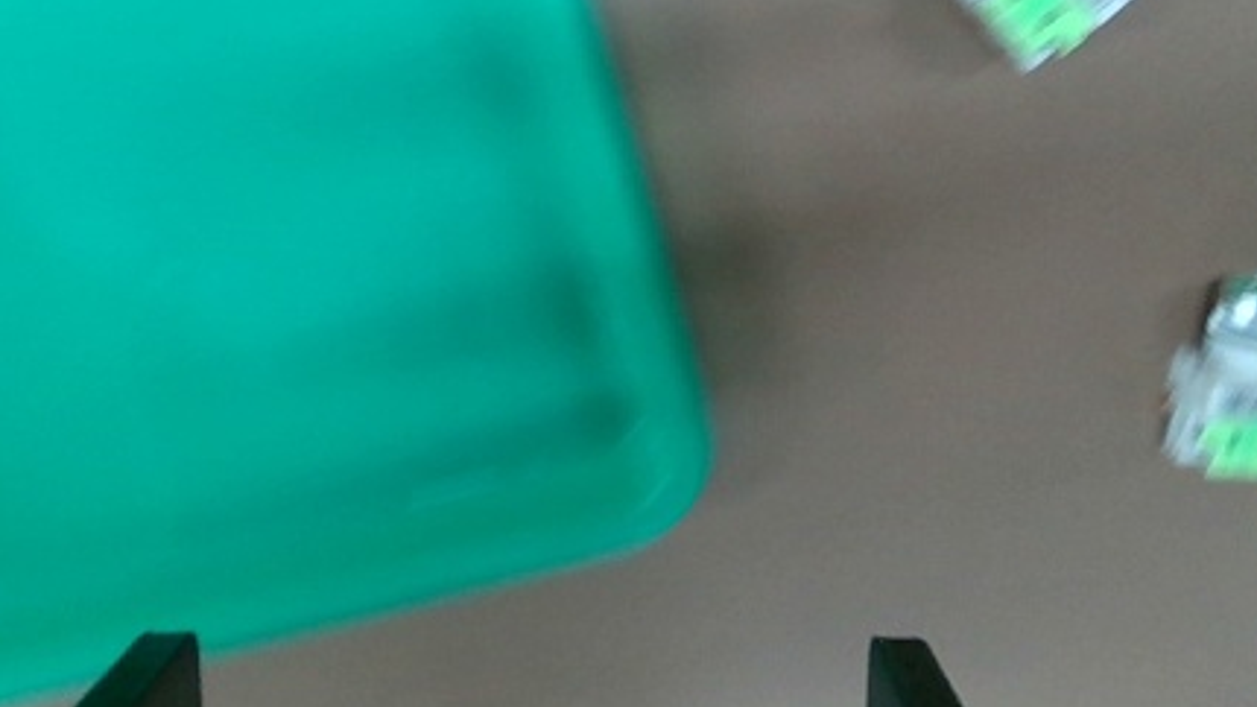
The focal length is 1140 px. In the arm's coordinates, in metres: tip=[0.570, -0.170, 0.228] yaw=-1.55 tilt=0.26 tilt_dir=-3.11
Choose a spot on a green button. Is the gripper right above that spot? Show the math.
Green button: at (1246, 448)
Spot straight below the gripper: (572, 199)
Offset right in the picture ≈ 0.243 m
Offset up in the picture ≈ -0.102 m
Picture right, in the arm's axes = (cos(yaw), sin(yaw)) = (cos(-1.55), sin(-1.55)) = (0.021, -1.000)
Picture up, in the arm's axes = (-sin(yaw), cos(yaw)) = (1.000, 0.021)
Move = offset right · picture right + offset up · picture up = 0.243 · (0.021, -1.000) + (-0.102) · (1.000, 0.021) = (-0.097, -0.245) m
Goal = tip + move = (0.570, -0.170) + (-0.097, -0.245) = (0.473, -0.415) m
Distance to move = √((-0.097)² + (-0.245)²) = 0.264 m
Lined up (within 0.02 m)? 0.264 ≥ 0.02, so no
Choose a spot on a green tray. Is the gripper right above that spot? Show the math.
Green tray: at (162, 235)
Spot straight below the gripper: (572, 199)
Offset right in the picture ≈ -0.141 m
Offset up in the picture ≈ -0.014 m
Picture right, in the arm's axes = (cos(yaw), sin(yaw)) = (cos(-1.55), sin(-1.55)) = (0.021, -1.000)
Picture up, in the arm's axes = (-sin(yaw), cos(yaw)) = (1.000, 0.021)
Move = offset right · picture right + offset up · picture up = -0.141 · (0.021, -1.000) + (-0.014) · (1.000, 0.021) = (-0.017, 0.141) m
Goal = tip + move = (0.570, -0.170) + (-0.017, 0.141) = (0.553, -0.029) m
Distance to move = √((-0.017)² + 0.141²) = 0.142 m
Lined up (within 0.02 m)? 0.142 ≥ 0.02, so no
